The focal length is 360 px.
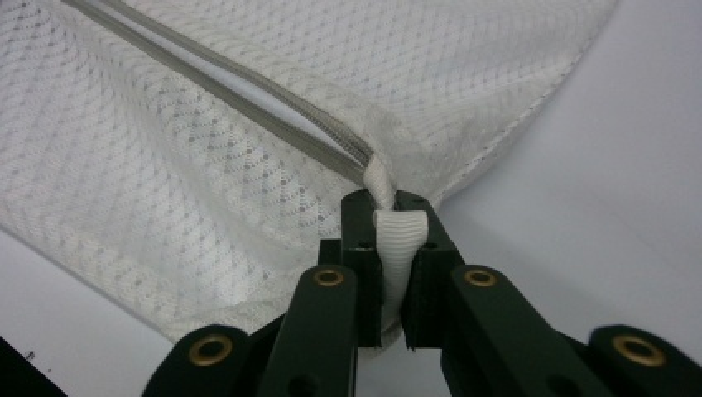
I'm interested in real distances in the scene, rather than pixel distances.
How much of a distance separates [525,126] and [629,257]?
0.222 ft

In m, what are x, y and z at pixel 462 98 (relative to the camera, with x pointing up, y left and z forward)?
(0.047, -0.052, 0.167)

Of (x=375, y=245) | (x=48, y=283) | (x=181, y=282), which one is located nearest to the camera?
(x=375, y=245)

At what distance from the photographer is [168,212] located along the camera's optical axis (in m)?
0.11

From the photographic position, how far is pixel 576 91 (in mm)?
178

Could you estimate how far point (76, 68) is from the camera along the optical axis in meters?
0.15

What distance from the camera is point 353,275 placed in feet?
0.23

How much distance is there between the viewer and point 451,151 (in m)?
0.14

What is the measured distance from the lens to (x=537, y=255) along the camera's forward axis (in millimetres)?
137

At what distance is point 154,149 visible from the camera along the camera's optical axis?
12.7 cm

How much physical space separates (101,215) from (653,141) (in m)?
0.23

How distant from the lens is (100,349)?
115mm

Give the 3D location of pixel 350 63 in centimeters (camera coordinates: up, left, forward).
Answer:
(6.6, 0.0, 17.6)

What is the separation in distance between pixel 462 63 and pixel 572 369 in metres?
0.16

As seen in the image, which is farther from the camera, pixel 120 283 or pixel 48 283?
pixel 48 283

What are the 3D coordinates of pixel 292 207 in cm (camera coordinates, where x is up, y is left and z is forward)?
(-0.3, 1.8, 10.9)

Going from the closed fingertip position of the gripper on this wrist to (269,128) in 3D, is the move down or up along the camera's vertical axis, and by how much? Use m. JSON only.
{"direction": "up", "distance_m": 0.030}

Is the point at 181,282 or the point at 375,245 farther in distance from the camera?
the point at 181,282

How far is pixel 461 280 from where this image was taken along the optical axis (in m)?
0.07

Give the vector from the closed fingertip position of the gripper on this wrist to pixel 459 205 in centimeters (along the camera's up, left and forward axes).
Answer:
(0.3, -3.4, 2.8)

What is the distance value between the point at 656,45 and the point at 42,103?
297 millimetres

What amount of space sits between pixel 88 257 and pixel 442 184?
11.6 cm

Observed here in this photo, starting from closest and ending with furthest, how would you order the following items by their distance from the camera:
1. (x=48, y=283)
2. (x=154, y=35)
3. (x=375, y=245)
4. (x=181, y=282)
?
(x=375, y=245)
(x=181, y=282)
(x=48, y=283)
(x=154, y=35)

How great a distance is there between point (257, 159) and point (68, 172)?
6.8cm

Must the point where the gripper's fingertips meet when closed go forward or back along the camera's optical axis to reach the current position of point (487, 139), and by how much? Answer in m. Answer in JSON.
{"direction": "forward", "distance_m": 0.040}

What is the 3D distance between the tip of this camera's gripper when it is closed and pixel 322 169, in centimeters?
2.4

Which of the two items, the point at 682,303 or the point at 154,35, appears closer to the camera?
the point at 682,303
